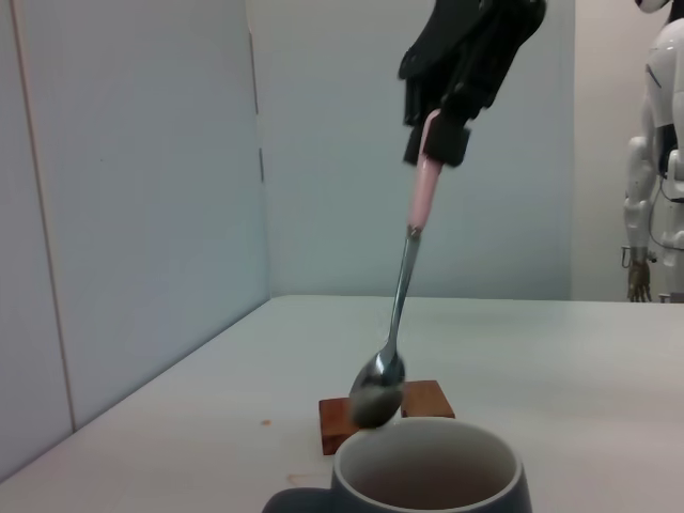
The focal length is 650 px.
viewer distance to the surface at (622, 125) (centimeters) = 281.1
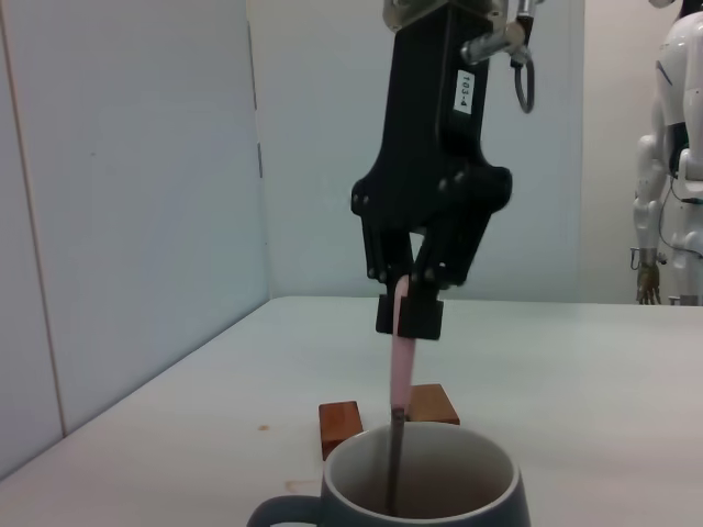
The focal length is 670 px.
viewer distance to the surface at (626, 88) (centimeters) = 278.0
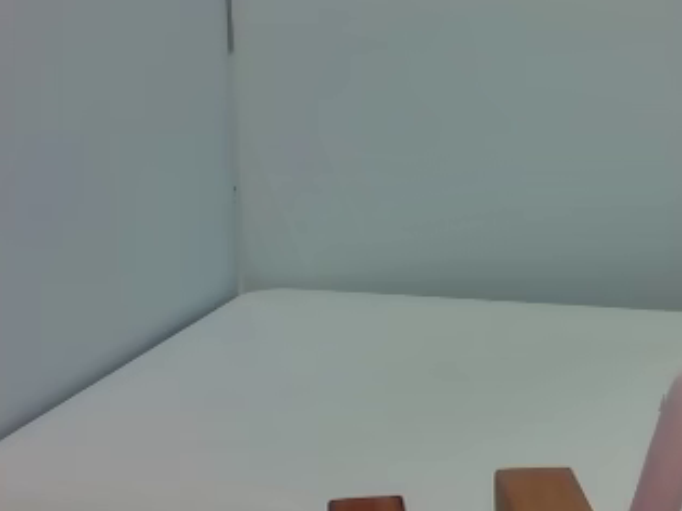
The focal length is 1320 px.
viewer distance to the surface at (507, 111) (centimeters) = 95.9
